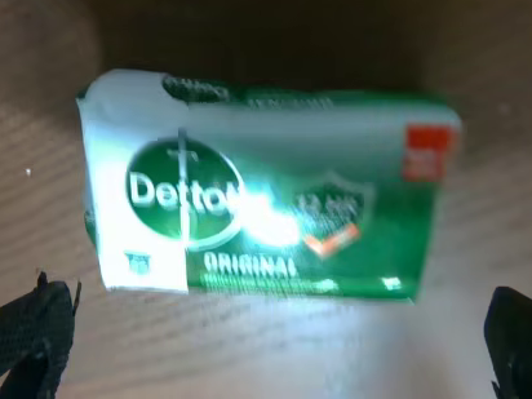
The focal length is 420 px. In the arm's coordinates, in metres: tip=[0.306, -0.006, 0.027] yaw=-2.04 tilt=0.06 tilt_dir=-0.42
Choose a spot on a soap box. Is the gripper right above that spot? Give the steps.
Soap box: pixel (261, 213)
Spot straight below the gripper: (277, 286)
Error right in the image ≈ -0.004 m
Error up in the image ≈ 0.021 m
Image right, in the arm's axes = (cos(yaw), sin(yaw)) = (cos(-2.04), sin(-2.04)) = (-0.452, -0.892)
Image up, in the arm's axes = (-sin(yaw), cos(yaw)) = (0.892, -0.452)
Move = error right · image right + error up · image up = -0.004 · (-0.452, -0.892) + 0.021 · (0.892, -0.452) = (0.021, -0.006) m
Target = tip + move = (0.306, -0.006) + (0.021, -0.006) = (0.327, -0.012) m
Length of the move = √(0.021² + (-0.006)²) = 0.022 m
Lined up (within 0.02 m)? 0.022 ≥ 0.02, so no
